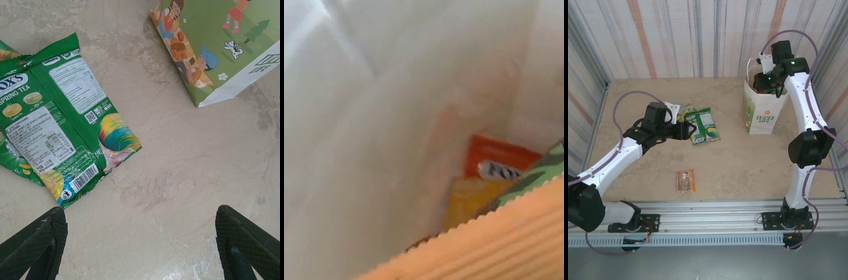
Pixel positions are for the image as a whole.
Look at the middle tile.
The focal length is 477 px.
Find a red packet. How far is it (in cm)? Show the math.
Pixel: (495, 159)
Edges: (499, 177), (506, 143)
Size in the image = sqrt((506 - 499)^2 + (177 - 143)^2) = 35 px
True size: about 2.3 cm
Distance = focal length * true size / size in the image = 477 * 2.3 / 35 = 31.3 cm
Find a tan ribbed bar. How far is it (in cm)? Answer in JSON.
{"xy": [546, 256], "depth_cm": 7.4}
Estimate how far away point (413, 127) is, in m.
0.191
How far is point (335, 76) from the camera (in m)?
0.120
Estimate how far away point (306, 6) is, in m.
0.100
